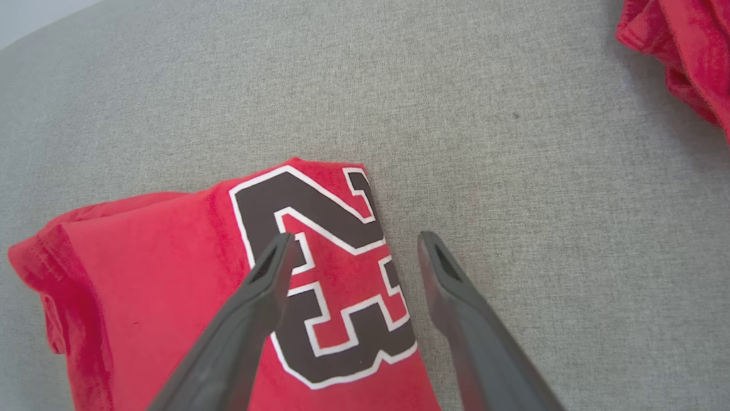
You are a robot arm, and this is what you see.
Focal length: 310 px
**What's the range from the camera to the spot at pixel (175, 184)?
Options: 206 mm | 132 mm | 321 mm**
206 mm

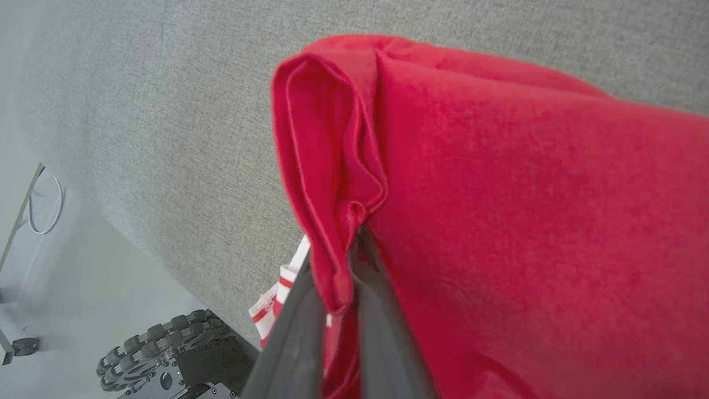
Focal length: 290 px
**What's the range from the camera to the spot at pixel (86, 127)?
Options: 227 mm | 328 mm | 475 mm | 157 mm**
227 mm

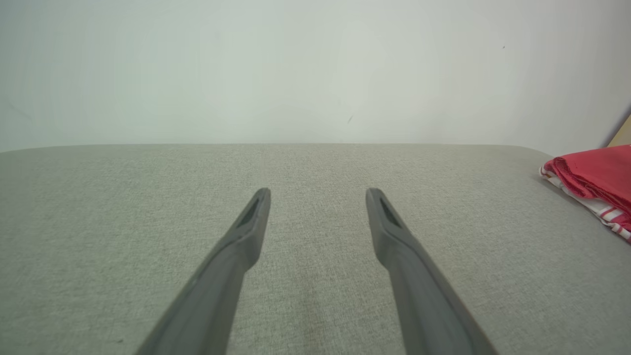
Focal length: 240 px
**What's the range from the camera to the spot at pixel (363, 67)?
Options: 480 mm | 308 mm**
480 mm

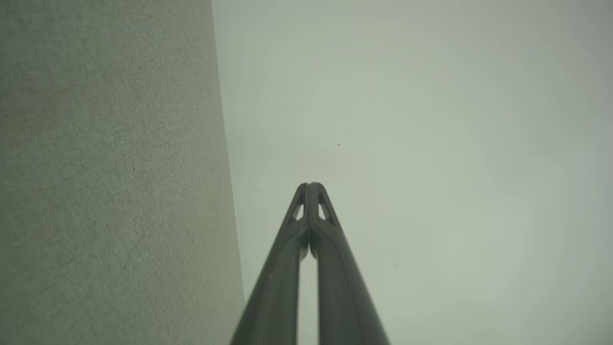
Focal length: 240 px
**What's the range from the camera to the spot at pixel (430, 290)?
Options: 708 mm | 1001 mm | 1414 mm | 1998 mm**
708 mm

